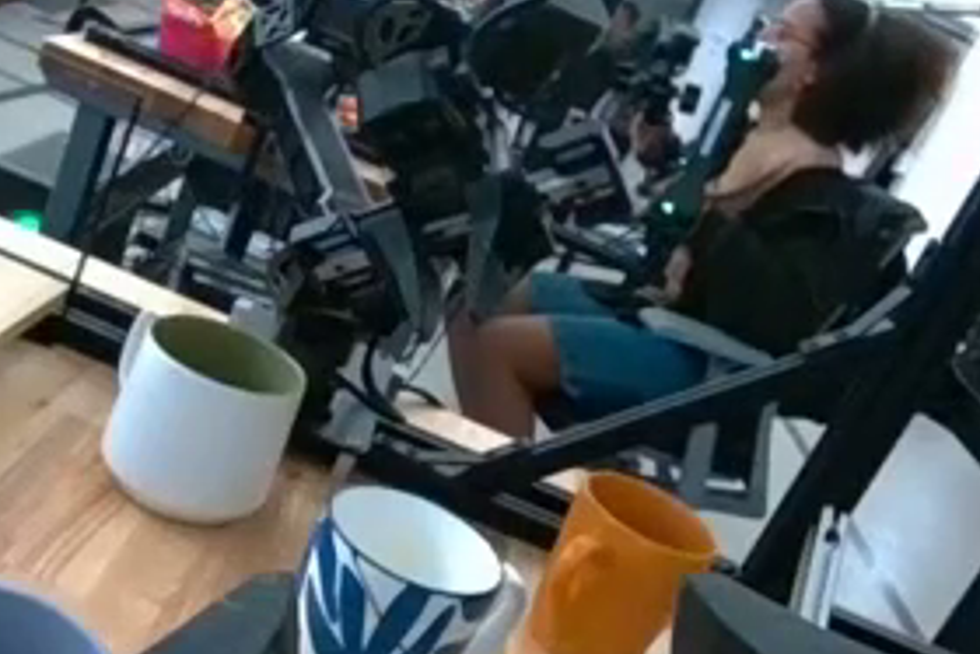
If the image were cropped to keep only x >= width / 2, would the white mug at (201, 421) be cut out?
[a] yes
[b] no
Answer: [a] yes
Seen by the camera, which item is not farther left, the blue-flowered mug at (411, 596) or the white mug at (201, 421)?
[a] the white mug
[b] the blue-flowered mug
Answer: [b] the blue-flowered mug
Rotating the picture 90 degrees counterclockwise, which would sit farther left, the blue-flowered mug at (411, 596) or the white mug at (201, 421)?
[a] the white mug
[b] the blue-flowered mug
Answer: [a] the white mug
